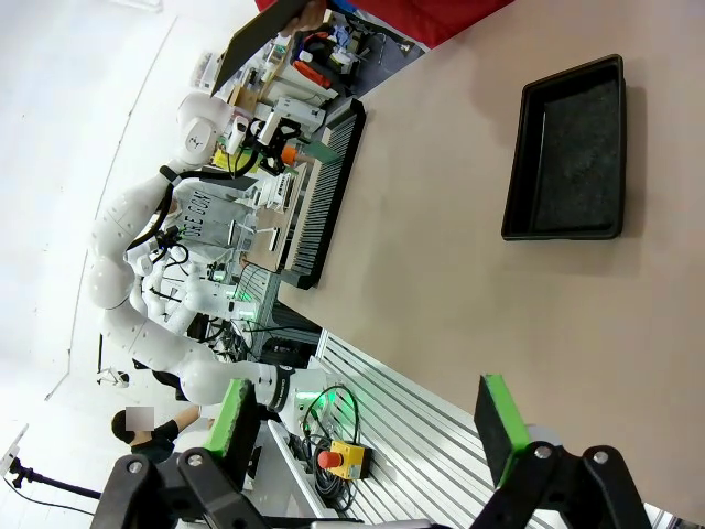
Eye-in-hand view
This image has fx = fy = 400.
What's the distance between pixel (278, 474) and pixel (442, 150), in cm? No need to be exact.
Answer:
about 102 centimetres
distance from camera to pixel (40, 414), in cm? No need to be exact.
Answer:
about 320 centimetres
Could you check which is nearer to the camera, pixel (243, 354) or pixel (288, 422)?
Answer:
pixel (288, 422)
